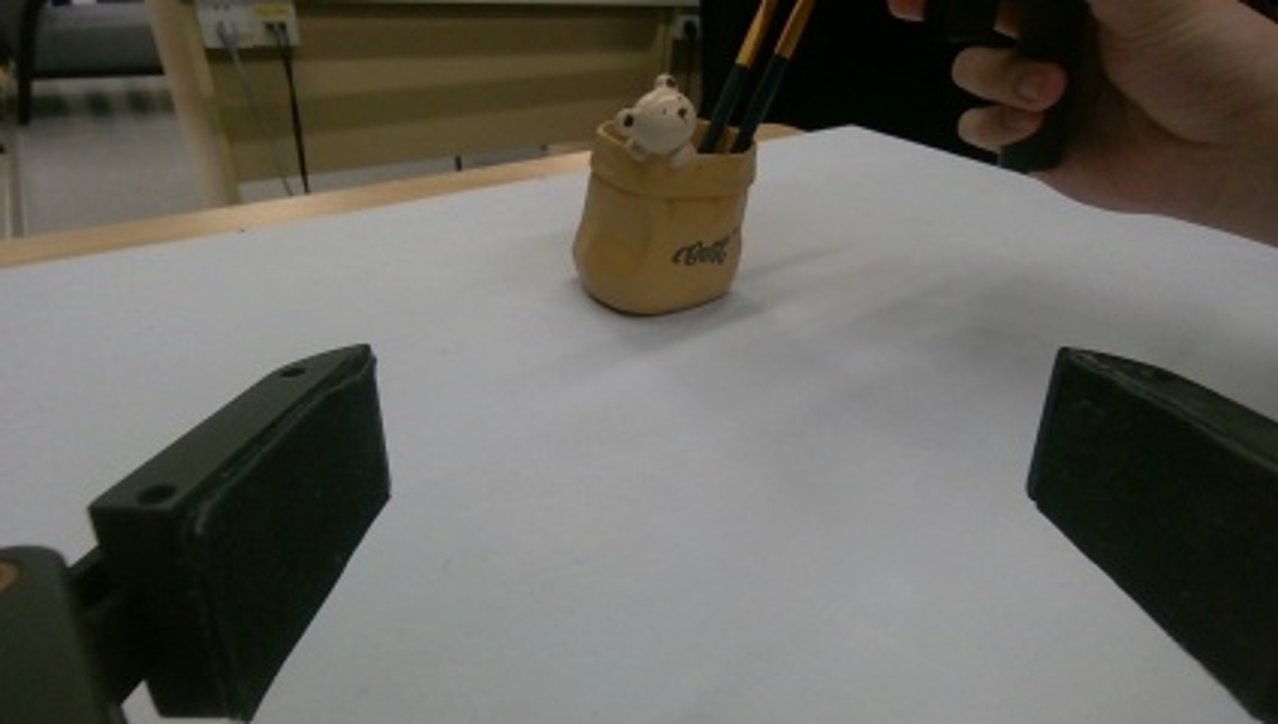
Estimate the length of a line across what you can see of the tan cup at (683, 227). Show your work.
Physical size ≈ 7.5 cm
Edges: (586, 210), (740, 238)
Apparent size = √((740 − 586)² + (238 − 210)²) = 157 px
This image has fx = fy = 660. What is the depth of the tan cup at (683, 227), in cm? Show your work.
Depth = focal length × physical size / apparent size = 660 × 7.5 / 157 = 31.5 cm
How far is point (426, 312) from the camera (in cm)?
30.6
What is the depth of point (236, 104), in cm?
132.7
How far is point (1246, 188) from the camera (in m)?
0.242
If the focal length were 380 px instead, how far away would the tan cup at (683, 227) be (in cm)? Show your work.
Depth = focal length × physical size / apparent size = 380 × 7.5 / 157 = 18.2 cm
